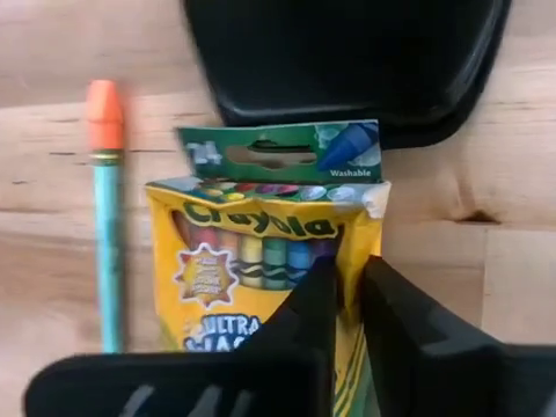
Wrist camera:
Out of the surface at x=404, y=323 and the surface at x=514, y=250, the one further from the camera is the surface at x=514, y=250.
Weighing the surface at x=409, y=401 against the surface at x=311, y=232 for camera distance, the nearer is the surface at x=409, y=401.
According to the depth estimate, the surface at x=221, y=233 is 12.2 centimetres from the camera.
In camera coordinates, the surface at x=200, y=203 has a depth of 12.0 centimetres.
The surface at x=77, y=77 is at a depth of 16.4 centimetres.
